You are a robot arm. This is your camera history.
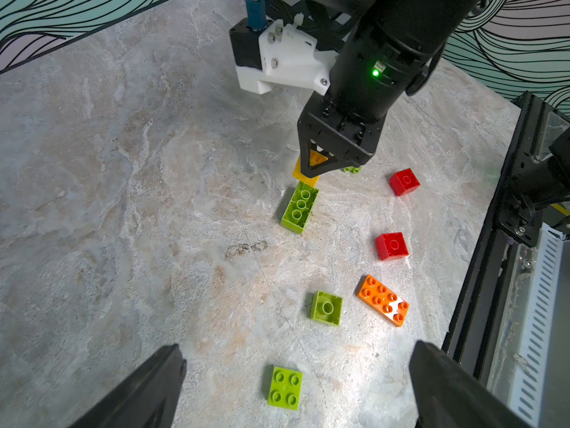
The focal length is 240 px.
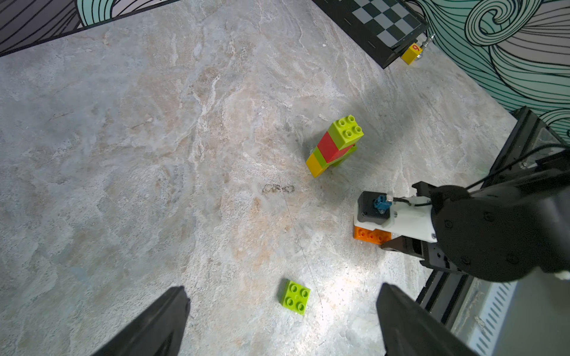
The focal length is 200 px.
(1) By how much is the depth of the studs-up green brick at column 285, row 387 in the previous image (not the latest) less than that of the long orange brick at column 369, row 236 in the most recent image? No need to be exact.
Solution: 3 inches
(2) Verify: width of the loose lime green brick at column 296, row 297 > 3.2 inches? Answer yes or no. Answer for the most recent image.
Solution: No
